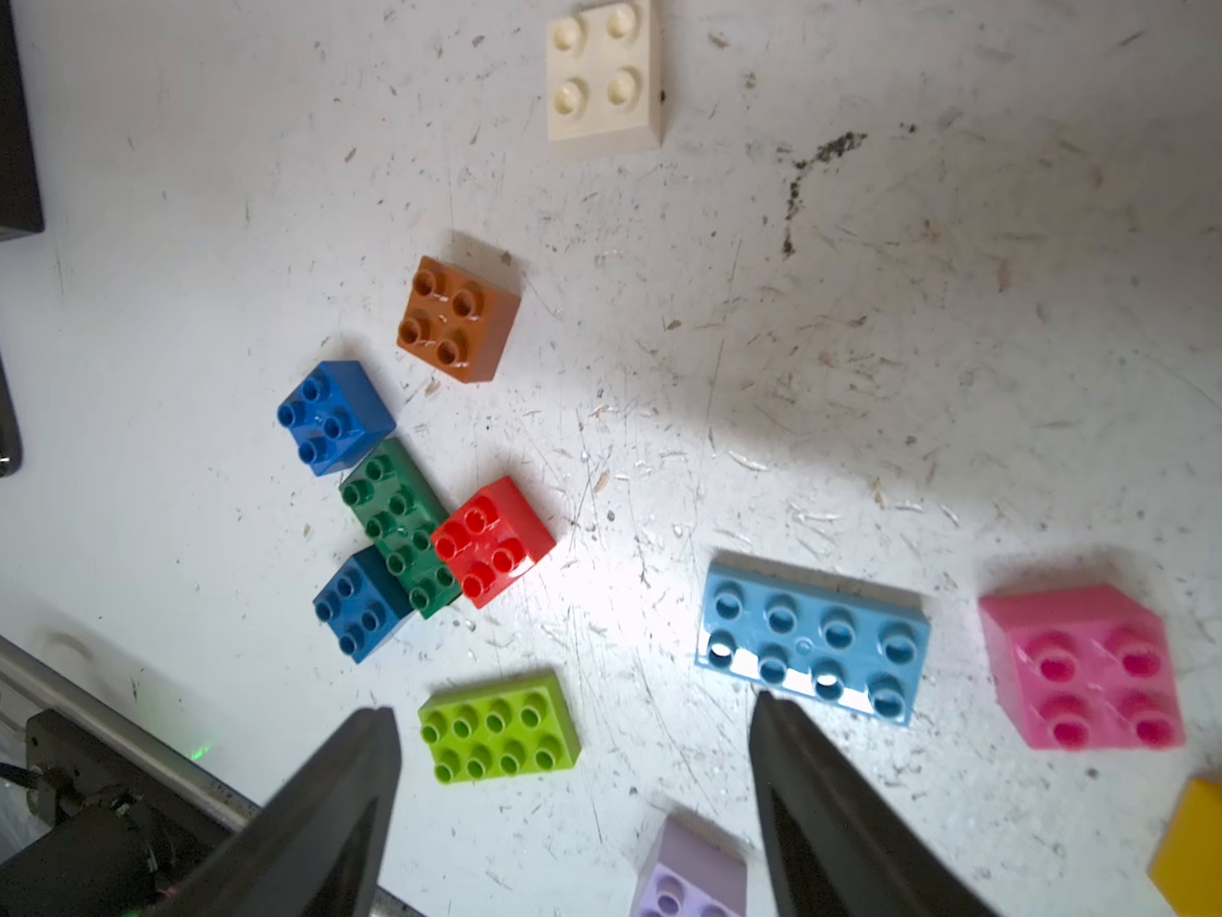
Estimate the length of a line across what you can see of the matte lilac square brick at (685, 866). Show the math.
Physical span ≈ 3.7 cm
Opposite edges: (645, 866), (744, 866)
Span in the image = 744 − 645 = 99 px
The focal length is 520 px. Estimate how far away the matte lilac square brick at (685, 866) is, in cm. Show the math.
Depth = focal length × physical span / span in the image = 520 × 3.7 / 99 = 19.4 cm
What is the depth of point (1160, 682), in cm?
12.7
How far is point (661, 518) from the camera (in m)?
0.183
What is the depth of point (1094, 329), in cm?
14.0
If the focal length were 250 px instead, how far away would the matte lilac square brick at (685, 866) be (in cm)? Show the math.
Depth = focal length × physical span / span in the image = 250 × 3.7 / 99 = 9.3 cm
